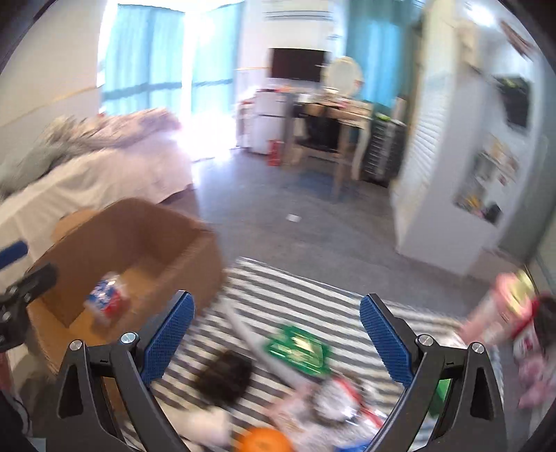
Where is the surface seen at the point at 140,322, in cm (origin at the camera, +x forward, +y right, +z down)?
(17.7, -14.3, 9.3)

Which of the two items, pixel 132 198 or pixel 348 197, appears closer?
pixel 132 198

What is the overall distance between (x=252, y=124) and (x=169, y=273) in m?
2.535

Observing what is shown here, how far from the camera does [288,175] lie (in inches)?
81.63

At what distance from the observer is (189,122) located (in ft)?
9.882

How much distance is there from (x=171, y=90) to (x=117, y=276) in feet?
11.449

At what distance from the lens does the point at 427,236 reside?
1078 mm

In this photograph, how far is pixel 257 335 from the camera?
0.873 ft

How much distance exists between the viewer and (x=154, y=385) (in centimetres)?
17.9

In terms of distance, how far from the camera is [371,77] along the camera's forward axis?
1786 millimetres

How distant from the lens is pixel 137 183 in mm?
1125

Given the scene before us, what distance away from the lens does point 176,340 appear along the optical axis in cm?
8.2

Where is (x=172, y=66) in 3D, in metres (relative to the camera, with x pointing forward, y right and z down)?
(2.267, -1.627, -2.583)

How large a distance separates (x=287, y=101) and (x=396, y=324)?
2531 millimetres

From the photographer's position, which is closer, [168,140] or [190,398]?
[190,398]

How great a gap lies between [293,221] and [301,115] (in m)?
0.771

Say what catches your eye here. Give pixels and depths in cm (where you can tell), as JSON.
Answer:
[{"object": "striped mat", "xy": [313, 289], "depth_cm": 33.3}, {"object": "flat green packet", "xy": [297, 348], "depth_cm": 23.8}, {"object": "orange ball", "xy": [264, 440]}]
